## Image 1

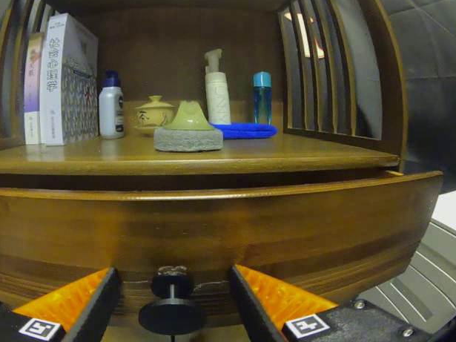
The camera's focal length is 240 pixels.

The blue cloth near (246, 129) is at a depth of 39 cm.
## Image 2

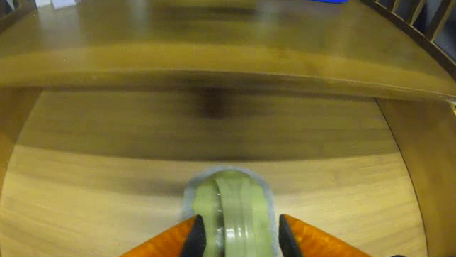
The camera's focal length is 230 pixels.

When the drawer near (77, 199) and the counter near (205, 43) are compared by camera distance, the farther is the drawer.
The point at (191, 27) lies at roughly 16 cm from the camera.
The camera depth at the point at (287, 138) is 23 cm.
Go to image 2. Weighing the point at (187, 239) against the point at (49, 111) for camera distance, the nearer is the point at (187, 239).
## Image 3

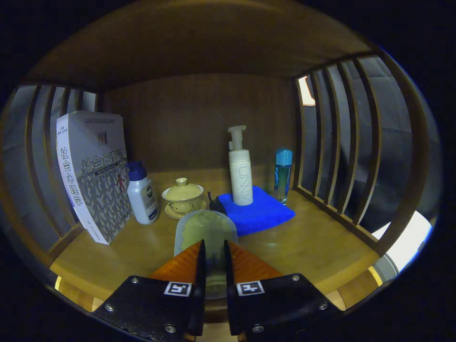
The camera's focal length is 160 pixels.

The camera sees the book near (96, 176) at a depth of 18 cm.
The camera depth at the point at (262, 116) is 35 cm.
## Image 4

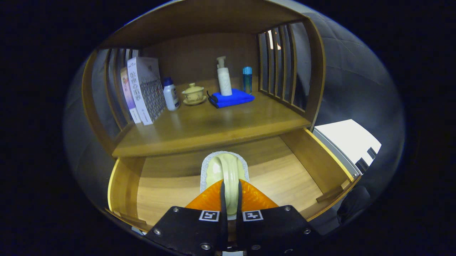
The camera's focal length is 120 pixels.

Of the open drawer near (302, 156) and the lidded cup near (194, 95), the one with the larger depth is the lidded cup.
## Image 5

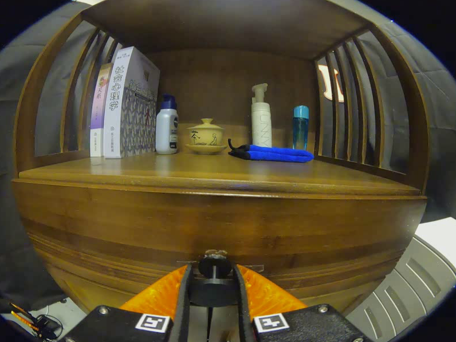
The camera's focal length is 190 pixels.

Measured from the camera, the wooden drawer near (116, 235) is 13 cm away.
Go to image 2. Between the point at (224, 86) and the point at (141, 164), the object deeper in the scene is the point at (141, 164).
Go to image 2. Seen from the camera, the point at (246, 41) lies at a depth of 15 cm.
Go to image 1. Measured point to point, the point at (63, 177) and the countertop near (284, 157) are 20 cm apart.
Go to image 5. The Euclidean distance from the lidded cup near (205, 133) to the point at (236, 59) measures 30 cm.
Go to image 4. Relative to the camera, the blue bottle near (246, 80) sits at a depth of 39 cm.
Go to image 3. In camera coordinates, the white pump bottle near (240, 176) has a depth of 30 cm.
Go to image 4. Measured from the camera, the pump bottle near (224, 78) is 37 cm away.
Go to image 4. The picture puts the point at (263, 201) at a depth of 8 cm.
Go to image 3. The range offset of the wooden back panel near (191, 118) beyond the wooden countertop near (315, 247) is 14 cm.
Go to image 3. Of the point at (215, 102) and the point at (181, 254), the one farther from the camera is the point at (215, 102).
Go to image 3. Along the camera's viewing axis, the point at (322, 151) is 29 cm out.
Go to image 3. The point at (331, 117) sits 25 cm from the camera.
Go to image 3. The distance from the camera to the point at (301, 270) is 15 cm.
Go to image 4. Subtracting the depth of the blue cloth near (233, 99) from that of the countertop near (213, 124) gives -9 cm.
